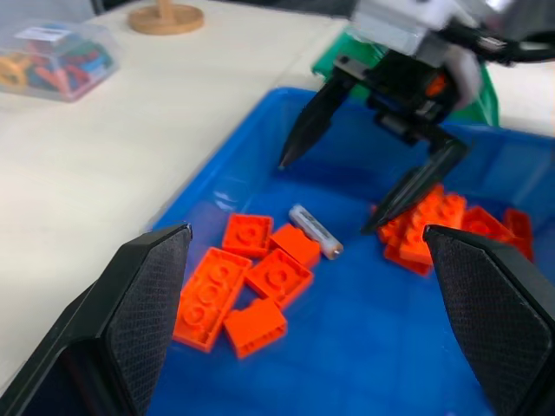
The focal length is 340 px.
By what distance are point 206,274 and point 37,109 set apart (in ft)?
1.118

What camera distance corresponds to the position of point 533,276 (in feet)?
0.219

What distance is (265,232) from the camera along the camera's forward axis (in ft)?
0.797

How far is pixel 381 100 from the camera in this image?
21.7cm

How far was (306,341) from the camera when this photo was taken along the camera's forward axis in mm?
197

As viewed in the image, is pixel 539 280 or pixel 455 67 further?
pixel 455 67

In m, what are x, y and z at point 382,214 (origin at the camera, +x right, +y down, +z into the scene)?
(0.063, 0.002, 0.205)

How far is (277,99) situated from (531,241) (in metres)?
0.219

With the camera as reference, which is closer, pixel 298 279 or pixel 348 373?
pixel 348 373

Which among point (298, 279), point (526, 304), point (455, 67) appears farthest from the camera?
point (298, 279)

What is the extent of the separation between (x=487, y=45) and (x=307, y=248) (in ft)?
0.478

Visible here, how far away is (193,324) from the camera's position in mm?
189

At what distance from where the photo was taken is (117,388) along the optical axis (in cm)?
6.0

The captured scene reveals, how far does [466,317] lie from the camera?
8.0 cm

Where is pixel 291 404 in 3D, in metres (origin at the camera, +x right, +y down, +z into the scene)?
(0.008, 0.099, 0.174)

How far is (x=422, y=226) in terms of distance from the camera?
232 mm

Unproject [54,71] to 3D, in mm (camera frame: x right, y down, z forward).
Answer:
(-254, -159, 386)

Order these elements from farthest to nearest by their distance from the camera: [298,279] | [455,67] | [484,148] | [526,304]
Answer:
1. [484,148]
2. [298,279]
3. [455,67]
4. [526,304]

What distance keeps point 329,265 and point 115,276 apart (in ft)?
0.597

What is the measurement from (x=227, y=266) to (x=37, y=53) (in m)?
0.360

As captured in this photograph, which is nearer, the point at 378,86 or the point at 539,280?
the point at 539,280

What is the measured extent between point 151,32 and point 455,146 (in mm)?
549

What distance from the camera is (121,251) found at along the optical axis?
0.074 m
